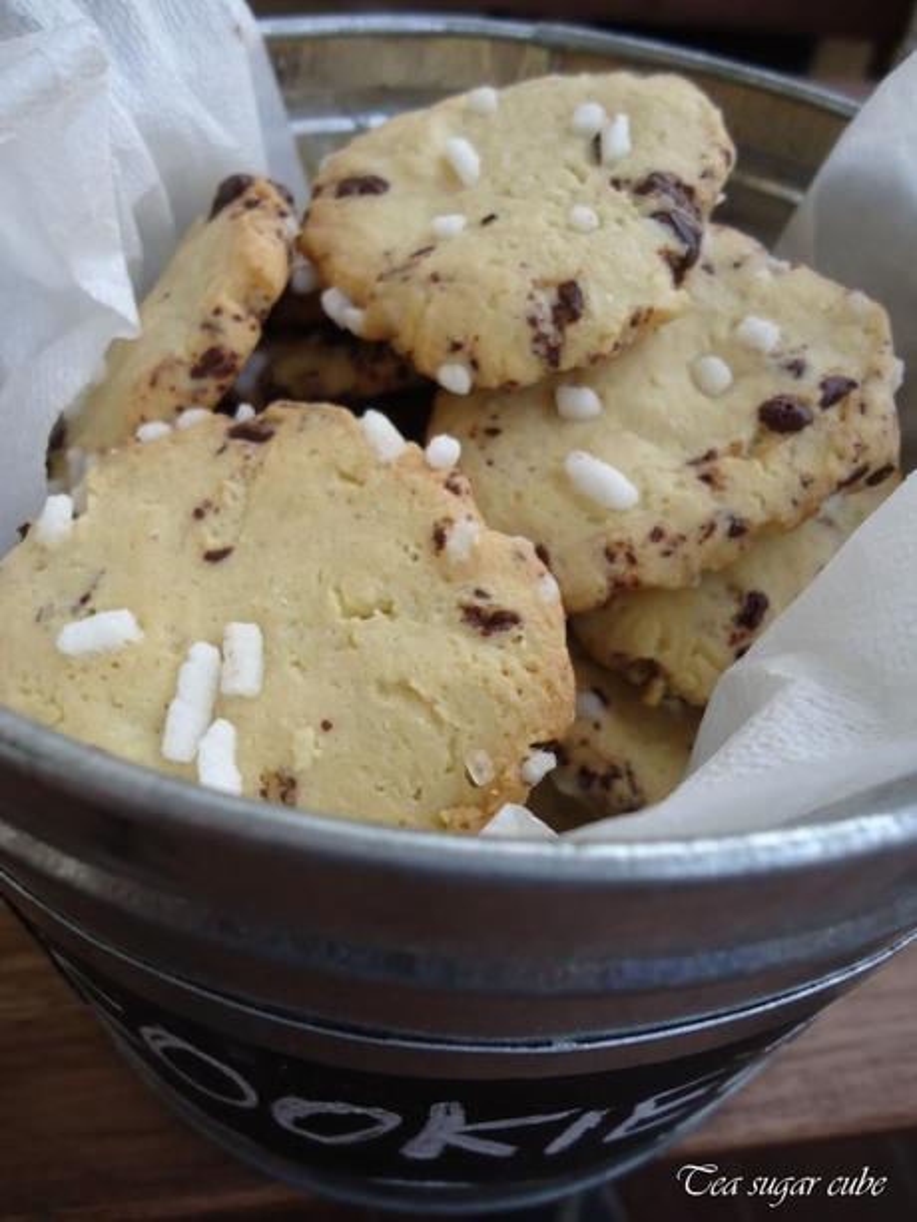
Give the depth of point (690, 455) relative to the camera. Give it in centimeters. Approximately 27.8 centimetres.
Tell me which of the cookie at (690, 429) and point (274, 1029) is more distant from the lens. Probably the cookie at (690, 429).
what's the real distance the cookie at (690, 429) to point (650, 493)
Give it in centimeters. It's about 1.4 centimetres.
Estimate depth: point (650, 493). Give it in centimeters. I'd say 27.3 centimetres.
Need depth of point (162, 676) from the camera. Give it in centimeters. That's 24.9 centimetres.
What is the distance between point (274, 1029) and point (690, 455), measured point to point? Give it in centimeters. Roughly 9.3 centimetres.
